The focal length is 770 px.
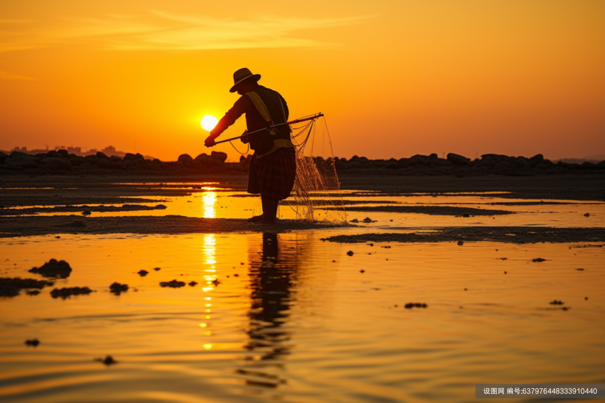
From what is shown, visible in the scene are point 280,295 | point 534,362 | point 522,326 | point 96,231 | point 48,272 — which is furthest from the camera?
point 96,231

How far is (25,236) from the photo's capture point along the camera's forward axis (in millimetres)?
11569

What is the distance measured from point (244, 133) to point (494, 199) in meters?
13.6

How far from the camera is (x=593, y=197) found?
25.5 m

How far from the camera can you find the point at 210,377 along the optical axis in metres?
3.98

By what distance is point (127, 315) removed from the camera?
5.60 m

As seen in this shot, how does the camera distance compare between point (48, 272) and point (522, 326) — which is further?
point (48, 272)

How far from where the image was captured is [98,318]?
18.0 ft

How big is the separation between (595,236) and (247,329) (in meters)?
8.37

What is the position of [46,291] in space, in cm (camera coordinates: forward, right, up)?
(668, -222, -77)

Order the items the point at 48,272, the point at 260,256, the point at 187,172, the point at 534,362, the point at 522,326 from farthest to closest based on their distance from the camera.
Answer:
1. the point at 187,172
2. the point at 260,256
3. the point at 48,272
4. the point at 522,326
5. the point at 534,362

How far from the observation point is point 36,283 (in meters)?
6.97

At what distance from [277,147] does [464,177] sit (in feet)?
162

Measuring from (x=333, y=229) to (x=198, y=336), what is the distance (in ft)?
29.3

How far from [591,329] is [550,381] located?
1.45m

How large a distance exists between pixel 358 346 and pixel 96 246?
257 inches

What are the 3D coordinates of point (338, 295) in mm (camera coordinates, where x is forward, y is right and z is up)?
(6551, 307, -799)

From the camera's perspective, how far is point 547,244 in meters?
10.9

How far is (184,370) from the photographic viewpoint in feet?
13.5

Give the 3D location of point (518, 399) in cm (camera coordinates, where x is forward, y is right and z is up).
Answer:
(375, 104, -96)

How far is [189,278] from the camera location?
24.7ft

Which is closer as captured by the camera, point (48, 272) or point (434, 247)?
point (48, 272)

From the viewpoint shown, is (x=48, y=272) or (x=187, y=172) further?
(x=187, y=172)
